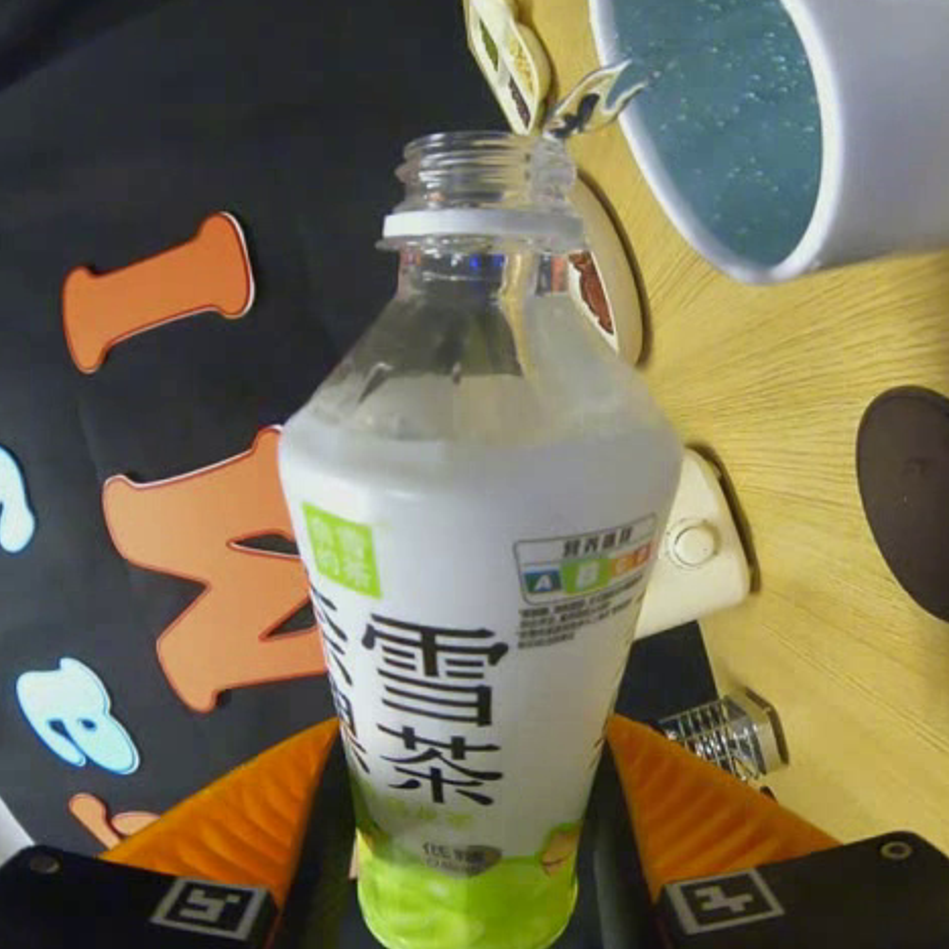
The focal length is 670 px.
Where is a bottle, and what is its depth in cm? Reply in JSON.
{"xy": [472, 537], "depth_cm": 7.6}
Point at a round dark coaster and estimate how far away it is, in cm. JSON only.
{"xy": [941, 504], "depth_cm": 18.8}
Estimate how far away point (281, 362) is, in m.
0.736
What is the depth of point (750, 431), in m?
0.350
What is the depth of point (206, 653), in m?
0.746
